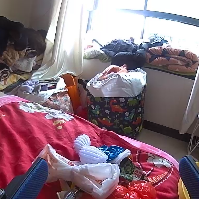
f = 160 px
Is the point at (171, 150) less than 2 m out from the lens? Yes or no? Yes
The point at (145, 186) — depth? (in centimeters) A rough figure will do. 25
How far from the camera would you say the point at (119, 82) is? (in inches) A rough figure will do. 49
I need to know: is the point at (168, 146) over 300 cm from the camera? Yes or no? No
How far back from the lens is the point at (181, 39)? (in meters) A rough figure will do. 1.90
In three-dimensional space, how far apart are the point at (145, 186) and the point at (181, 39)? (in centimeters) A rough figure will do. 219
